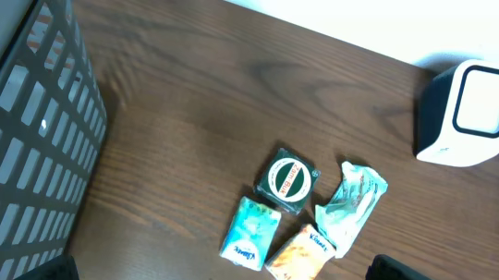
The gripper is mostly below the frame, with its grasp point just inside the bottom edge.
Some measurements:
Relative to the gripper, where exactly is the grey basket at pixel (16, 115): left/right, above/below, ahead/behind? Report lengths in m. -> 0.111 m to the left / 0.026 m up / 0.087 m forward
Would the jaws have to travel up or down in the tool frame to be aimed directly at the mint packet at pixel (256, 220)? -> down
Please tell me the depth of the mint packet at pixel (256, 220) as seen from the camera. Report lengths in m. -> roughly 0.357 m
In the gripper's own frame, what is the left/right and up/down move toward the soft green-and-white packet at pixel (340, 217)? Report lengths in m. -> 0.145 m to the right / 0.143 m down
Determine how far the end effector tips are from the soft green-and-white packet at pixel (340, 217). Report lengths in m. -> roughly 0.306 m
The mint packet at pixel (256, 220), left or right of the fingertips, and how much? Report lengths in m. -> 0.043 m to the right
